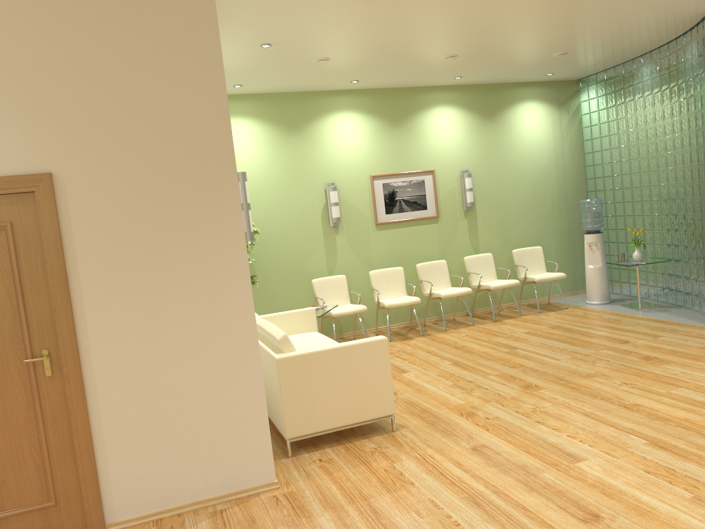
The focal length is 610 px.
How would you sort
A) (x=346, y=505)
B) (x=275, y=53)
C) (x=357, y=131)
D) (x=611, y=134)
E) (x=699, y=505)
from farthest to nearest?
(x=611, y=134) > (x=357, y=131) > (x=275, y=53) > (x=346, y=505) > (x=699, y=505)

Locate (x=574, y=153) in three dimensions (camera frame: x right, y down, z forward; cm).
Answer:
(348, -174, 958)

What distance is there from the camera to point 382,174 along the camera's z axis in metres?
8.48

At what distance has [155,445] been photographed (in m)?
3.68

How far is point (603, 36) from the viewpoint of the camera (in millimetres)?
6900

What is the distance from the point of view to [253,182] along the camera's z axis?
7906mm

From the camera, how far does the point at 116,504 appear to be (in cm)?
362

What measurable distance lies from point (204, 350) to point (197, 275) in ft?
1.52

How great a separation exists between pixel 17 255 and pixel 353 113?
564cm

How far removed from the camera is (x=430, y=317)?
349 inches

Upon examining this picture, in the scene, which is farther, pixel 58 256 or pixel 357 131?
pixel 357 131

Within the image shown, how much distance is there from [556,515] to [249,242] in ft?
15.8

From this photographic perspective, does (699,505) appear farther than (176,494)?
No

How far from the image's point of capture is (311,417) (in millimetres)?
4455

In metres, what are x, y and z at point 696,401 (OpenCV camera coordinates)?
(2.61, 1.04, 4.64)

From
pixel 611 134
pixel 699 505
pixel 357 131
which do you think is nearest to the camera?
pixel 699 505

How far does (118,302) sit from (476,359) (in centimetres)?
406

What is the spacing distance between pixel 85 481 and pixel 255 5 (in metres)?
3.51

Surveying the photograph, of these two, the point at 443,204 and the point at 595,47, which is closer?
the point at 595,47

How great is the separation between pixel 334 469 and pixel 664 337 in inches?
168

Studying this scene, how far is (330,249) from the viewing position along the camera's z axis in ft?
27.2

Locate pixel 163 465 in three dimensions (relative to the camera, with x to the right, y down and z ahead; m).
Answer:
(-1.15, 1.22, 3.71)

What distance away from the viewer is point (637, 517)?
10.3 feet
